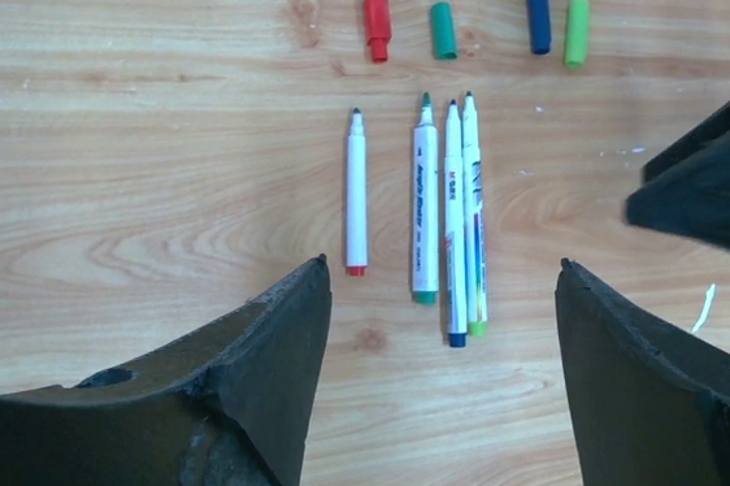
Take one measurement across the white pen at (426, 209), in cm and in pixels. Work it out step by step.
True size: about 11.1 cm
Edges: (426, 94), (426, 303)
Size in pixels = 303 - 94 = 209 px
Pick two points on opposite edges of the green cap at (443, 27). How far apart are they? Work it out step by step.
True size: about 3.2 cm
Edges: (441, 1), (446, 58)
Size in pixels = sqrt((446 - 441)^2 + (58 - 1)^2) = 57 px
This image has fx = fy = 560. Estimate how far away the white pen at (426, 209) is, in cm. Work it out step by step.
Distance = focal length * true size / size in pixels = 560 * 11.1 / 209 = 29.7 cm
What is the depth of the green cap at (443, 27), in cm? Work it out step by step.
Distance = focal length * true size / size in pixels = 560 * 3.2 / 57 = 31.4 cm
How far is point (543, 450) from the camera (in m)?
0.304
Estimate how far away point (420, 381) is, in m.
0.289
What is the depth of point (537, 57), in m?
0.335
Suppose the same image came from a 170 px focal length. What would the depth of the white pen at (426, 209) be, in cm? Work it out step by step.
Distance = focal length * true size / size in pixels = 170 * 11.1 / 209 = 9.0 cm
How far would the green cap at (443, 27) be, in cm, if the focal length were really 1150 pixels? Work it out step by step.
Distance = focal length * true size / size in pixels = 1150 * 3.2 / 57 = 64.6 cm
